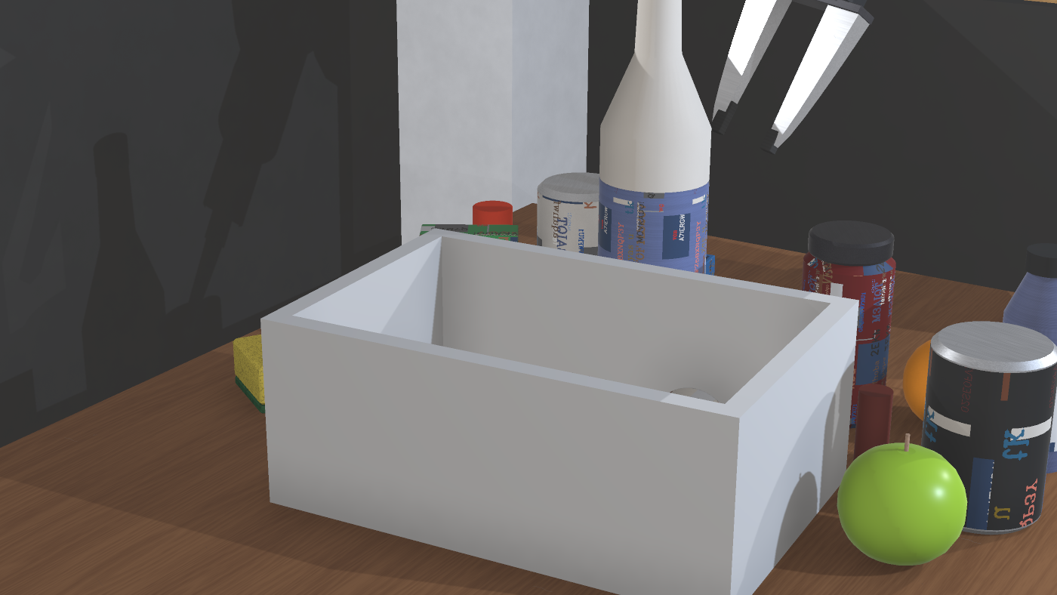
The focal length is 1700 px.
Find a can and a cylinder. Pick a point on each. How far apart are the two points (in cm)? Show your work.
Can: at (993, 418), depth ≈ 97.8 cm
Cylinder: at (873, 417), depth ≈ 107.8 cm
Difference in the image plane ≈ 4.9 cm
Depth difference = 107.8 - 97.8 = 10.0 cm
Distance = √(difference in the image plane² + depth difference²) = √(4.9² + 10.0²) = 11.1 cm
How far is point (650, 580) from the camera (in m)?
0.926
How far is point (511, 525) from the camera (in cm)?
95.9
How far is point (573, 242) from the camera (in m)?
1.248
